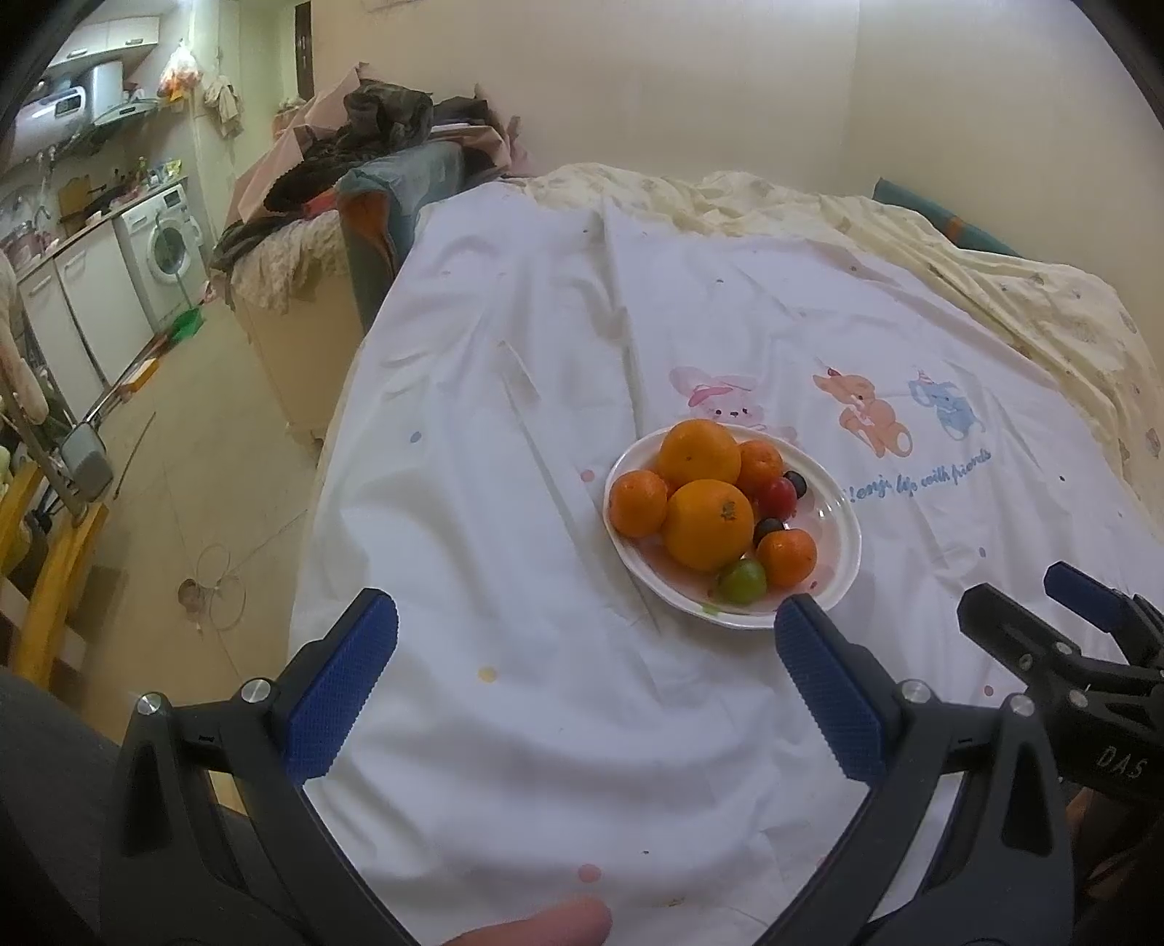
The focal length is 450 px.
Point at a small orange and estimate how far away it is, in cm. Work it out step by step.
Pixel: (640, 490)
Edges: (638, 470), (638, 538)
Apparent size = 538 - 470 = 68 px
Real size ~ 4.3 cm
Depth = focal length * real size / apparent size = 450 * 4.3 / 68 = 28.5 cm
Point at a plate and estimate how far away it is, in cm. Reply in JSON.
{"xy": [826, 514], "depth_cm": 32.2}
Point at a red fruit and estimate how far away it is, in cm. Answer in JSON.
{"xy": [778, 497], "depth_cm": 31.6}
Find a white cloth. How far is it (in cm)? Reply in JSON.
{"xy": [636, 740], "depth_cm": 20.7}
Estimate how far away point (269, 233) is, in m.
0.562
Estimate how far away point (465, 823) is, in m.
0.155
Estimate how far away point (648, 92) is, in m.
1.146
